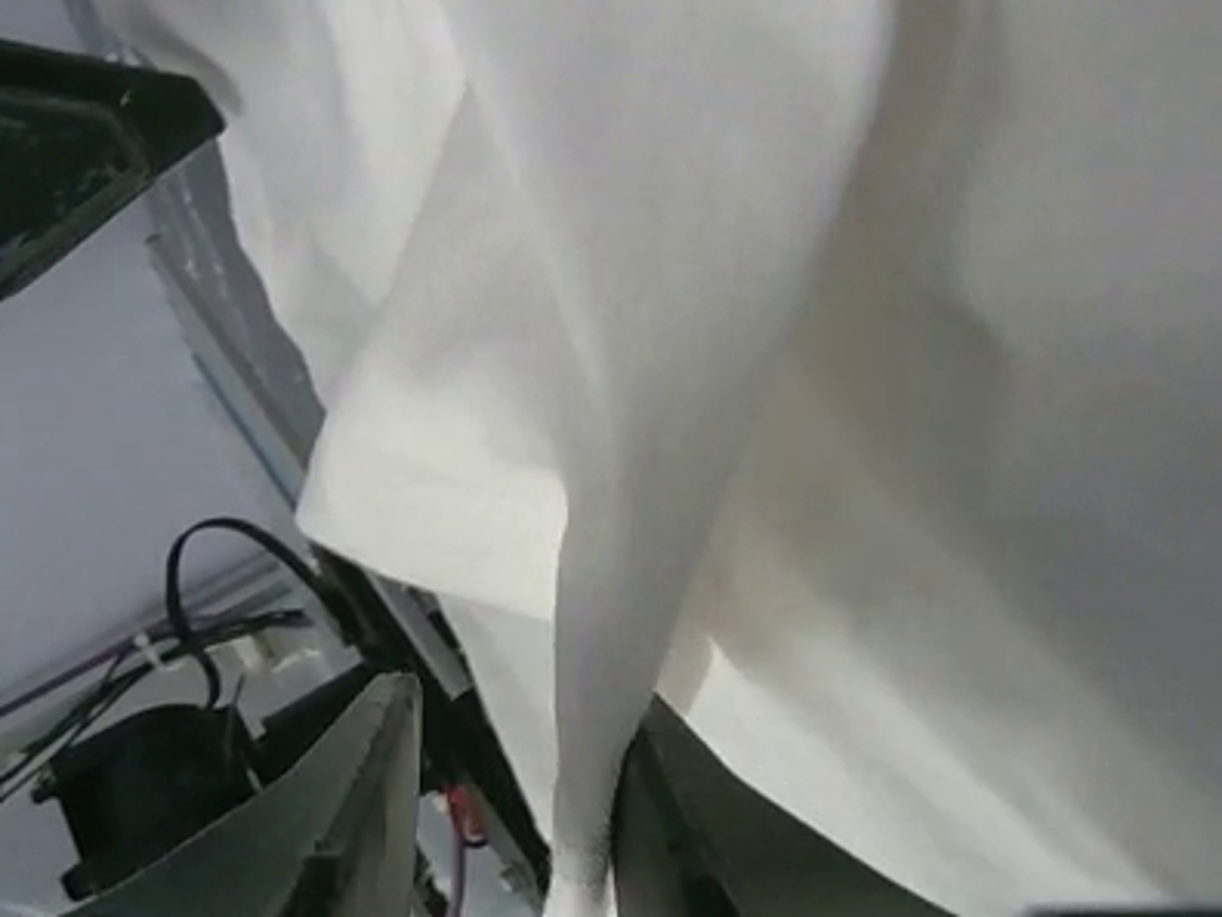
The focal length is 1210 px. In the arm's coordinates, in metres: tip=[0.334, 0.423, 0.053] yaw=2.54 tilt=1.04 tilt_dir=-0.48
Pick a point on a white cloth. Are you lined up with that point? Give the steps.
White cloth: pixel (939, 186)
Where the gripper would land, going straight down: (746, 560)
Error right in the image ≈ 0.011 m
Error up in the image ≈ 0.071 m
Image right, in the arm's axes = (cos(yaw), sin(yaw)) = (cos(2.54), sin(2.54)) = (-0.824, 0.566)
Image up, in the arm's axes = (-sin(yaw), cos(yaw)) = (-0.566, -0.824)
Move = error right * image right + error up * image up = 0.011 * (-0.824, 0.566) + 0.071 * (-0.566, -0.824) = (-0.049, -0.052) m
New position = tip + move = (0.334, 0.423) + (-0.049, -0.052) = (0.285, 0.371) m
Distance to move = sqrt((-0.049)^2 + (-0.052)^2) = 0.071 m
Lined up (within 0.02 m)? 0.071 >= 0.02, so no
